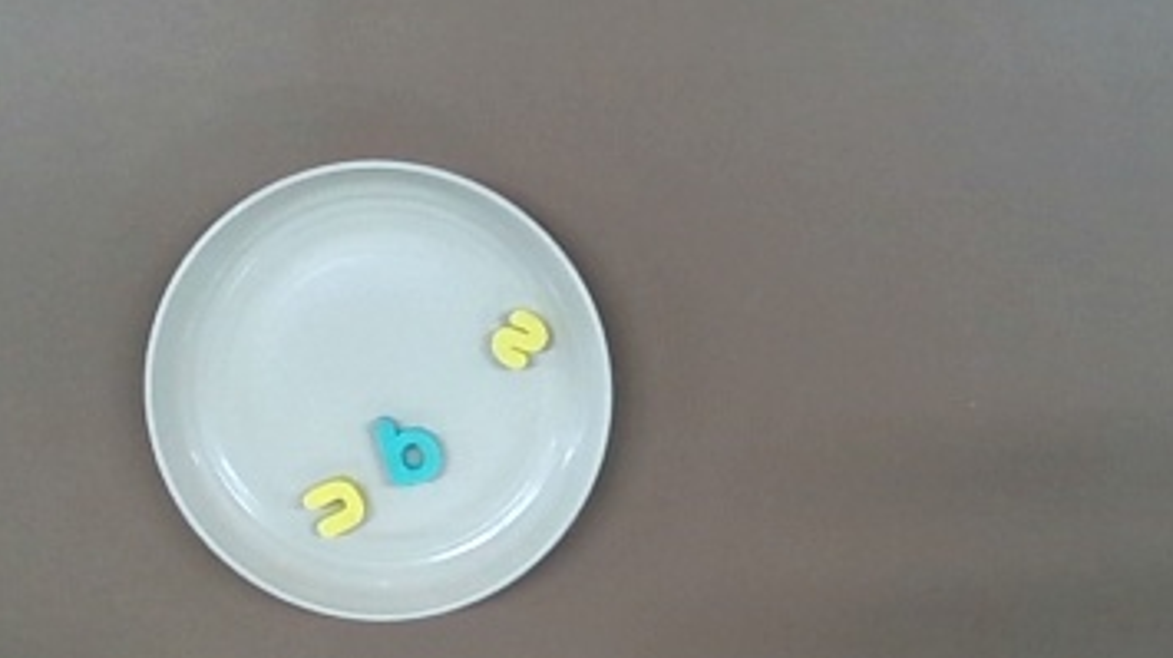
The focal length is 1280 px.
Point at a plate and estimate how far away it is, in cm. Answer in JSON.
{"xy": [378, 348], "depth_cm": 55.8}
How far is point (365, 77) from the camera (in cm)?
54.2
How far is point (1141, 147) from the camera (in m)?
0.54
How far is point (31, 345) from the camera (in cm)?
56.5
